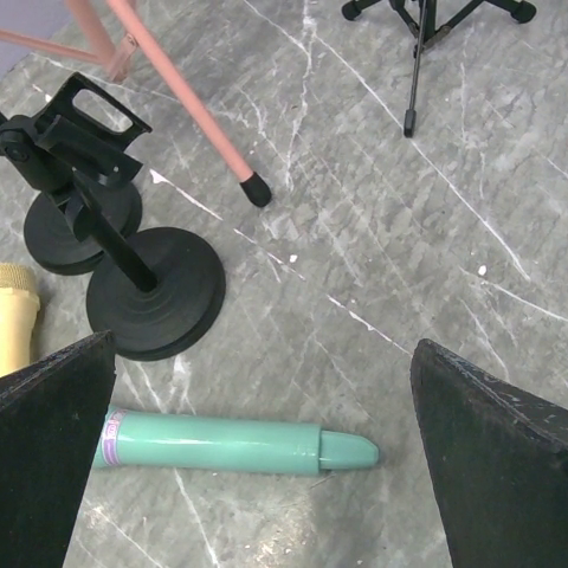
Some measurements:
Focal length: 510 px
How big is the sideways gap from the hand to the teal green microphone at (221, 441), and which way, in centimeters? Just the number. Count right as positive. -3.3
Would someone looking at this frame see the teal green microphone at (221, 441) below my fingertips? yes
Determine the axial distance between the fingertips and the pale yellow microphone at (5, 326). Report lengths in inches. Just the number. 5.5
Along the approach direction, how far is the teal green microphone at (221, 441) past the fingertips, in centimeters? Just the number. 4.7
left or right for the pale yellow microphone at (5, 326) left
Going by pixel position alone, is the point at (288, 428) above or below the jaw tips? below
